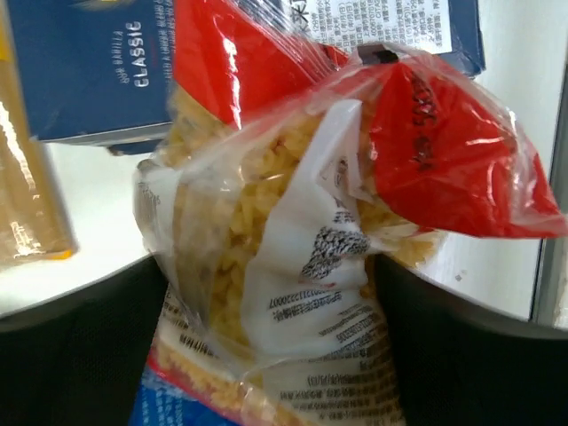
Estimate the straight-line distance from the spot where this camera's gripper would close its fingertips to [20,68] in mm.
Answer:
139

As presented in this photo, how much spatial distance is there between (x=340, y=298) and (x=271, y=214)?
34mm

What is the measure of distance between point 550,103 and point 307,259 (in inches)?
8.02

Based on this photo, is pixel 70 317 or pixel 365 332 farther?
pixel 365 332

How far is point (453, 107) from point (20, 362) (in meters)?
0.105

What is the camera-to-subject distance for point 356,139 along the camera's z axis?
90 millimetres

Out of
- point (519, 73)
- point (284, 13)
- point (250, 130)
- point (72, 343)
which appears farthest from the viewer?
point (519, 73)

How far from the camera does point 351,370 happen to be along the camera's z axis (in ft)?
0.347

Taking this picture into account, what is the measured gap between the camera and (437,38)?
0.453 ft

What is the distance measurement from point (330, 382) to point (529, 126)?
196 mm

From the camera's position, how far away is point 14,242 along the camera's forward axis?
214 millimetres

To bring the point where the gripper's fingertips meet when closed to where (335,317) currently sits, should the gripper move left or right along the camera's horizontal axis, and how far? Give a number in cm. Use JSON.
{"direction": "right", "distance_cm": 2.1}

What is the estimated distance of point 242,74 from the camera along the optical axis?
111mm

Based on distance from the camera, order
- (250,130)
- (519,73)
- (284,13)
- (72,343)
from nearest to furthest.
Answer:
(72,343) → (250,130) → (284,13) → (519,73)

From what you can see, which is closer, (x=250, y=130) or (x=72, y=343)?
(x=72, y=343)

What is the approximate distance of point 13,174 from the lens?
0.699 feet

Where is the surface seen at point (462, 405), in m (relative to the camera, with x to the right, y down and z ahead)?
(0.037, 0.039, 0.071)

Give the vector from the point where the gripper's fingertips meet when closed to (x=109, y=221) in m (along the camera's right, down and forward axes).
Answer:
(-0.110, -0.013, 0.081)

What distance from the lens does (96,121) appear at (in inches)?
6.03

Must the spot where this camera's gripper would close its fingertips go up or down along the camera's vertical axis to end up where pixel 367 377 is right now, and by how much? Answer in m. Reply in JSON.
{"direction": "down", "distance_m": 0.033}

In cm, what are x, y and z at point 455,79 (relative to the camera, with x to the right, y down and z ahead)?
(4.4, -3.5, 8.8)

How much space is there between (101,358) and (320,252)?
6.3cm

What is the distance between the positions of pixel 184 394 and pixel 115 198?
0.129 m

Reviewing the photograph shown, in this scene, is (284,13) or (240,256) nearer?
(240,256)

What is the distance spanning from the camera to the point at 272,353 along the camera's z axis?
103mm

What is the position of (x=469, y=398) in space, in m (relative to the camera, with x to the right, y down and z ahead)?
(0.037, 0.036, 0.068)

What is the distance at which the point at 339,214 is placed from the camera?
8.8cm
